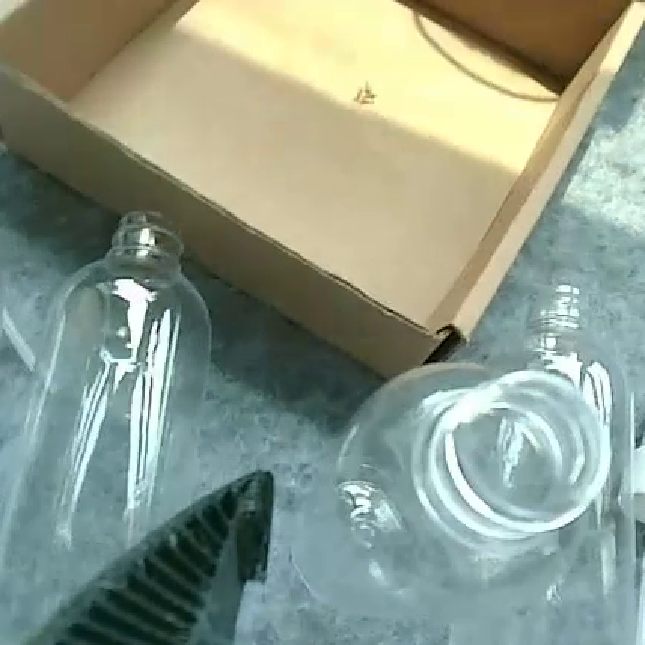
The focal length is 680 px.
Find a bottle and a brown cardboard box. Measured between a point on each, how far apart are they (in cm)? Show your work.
Bottle: at (106, 473), depth ≈ 18.1 cm
Brown cardboard box: at (357, 158), depth ≈ 23.4 cm
Gap across the image ≈ 12.1 cm
Depth gap = 23.4 − 18.1 = 5.3 cm
Distance = √(gap across the image² + depth gap²) = √(12.1² + 5.3²) = 13.2 cm
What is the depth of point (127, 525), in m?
0.177
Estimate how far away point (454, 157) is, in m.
0.241
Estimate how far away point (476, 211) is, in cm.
23.3
